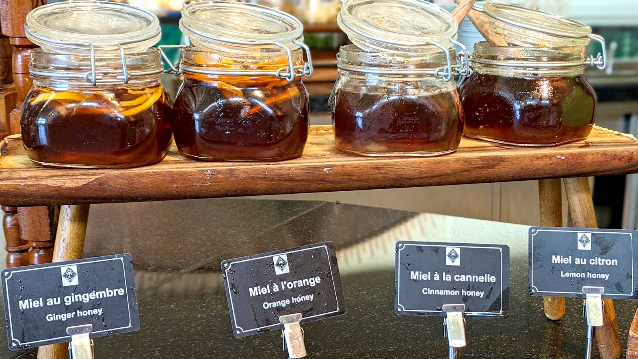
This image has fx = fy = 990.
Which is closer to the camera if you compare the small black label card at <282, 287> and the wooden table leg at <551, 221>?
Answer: It looks like the small black label card is nearer.
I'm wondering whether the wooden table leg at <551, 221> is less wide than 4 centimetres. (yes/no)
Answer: Yes.
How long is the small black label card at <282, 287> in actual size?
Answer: I'd guess 3.2 inches.
